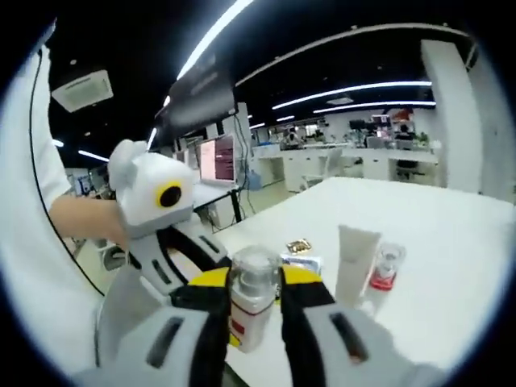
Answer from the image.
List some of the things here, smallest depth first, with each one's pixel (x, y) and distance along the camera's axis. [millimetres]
white squeeze tube: [255, 271]; 94 mm
gold foil packet: [298, 246]; 469 mm
computer monitor: [216, 156]; 807 mm
white cabinet: [374, 168]; 1866 mm
office chair: [332, 164]; 1886 mm
white cabinet: [310, 164]; 2641 mm
white cabinet: [293, 167]; 2973 mm
computer monitor: [380, 120]; 3448 mm
blue water jug: [255, 180]; 3738 mm
computer monitor: [355, 124]; 4196 mm

